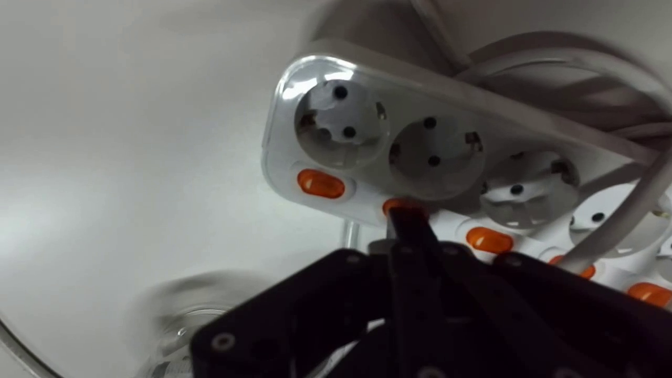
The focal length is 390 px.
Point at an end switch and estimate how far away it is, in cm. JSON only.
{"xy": [320, 183], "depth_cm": 17.5}
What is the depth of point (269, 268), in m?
0.259
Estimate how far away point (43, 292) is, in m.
0.279
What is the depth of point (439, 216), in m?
0.177
